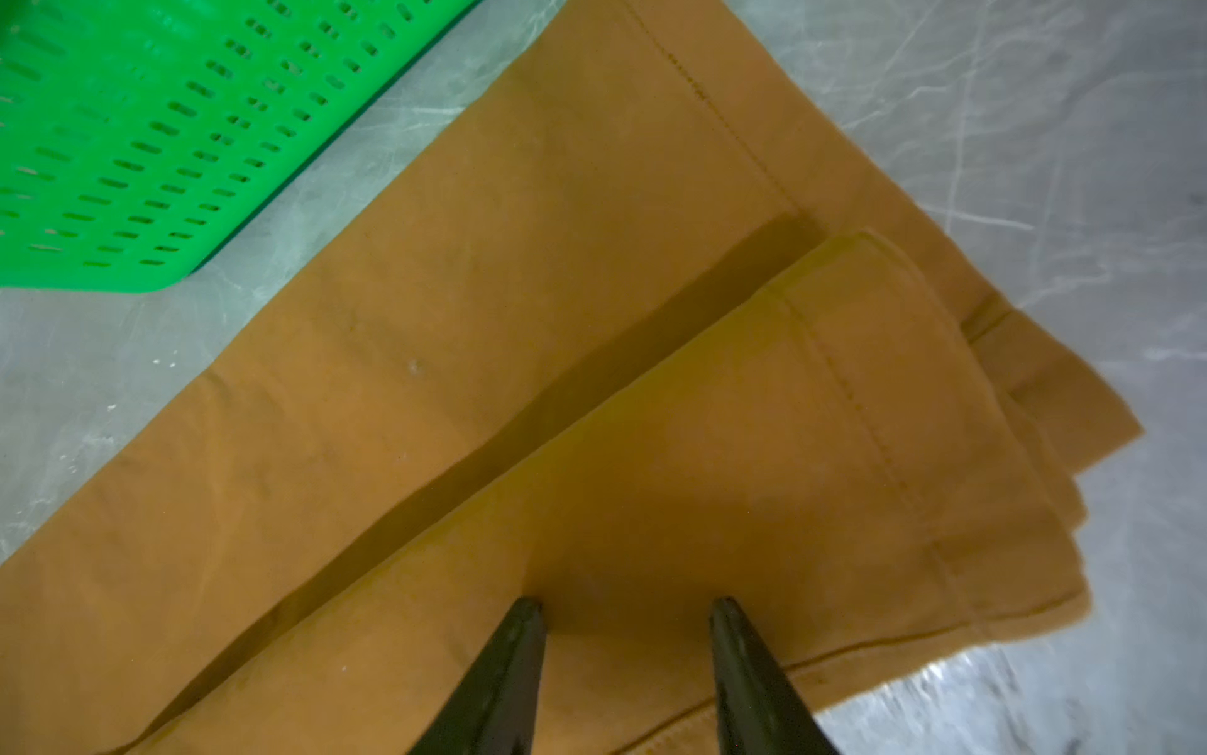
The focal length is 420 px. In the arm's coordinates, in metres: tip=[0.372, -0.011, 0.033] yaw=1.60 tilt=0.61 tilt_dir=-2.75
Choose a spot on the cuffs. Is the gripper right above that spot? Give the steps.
Cuffs: at (913, 425)
Where the gripper would land: (619, 615)
Error right in the picture: about 0.061 m
Error up in the picture: about 0.041 m
Picture right, in the arm's axes = (cos(yaw), sin(yaw)) = (cos(1.60), sin(1.60)) = (-0.029, 1.000)
Picture up, in the arm's axes = (-sin(yaw), cos(yaw)) = (-1.000, -0.029)
Move = error right * picture right + error up * picture up = 0.061 * (-0.029, 1.000) + 0.041 * (-1.000, -0.029) = (-0.043, 0.060) m
Goal = tip + move = (0.372, -0.011) + (-0.043, 0.060) = (0.329, 0.049) m
Distance to move = sqrt((-0.043)^2 + 0.060^2) = 0.074 m
Lined up (within 0.02 m)? 0.074 >= 0.02, so no
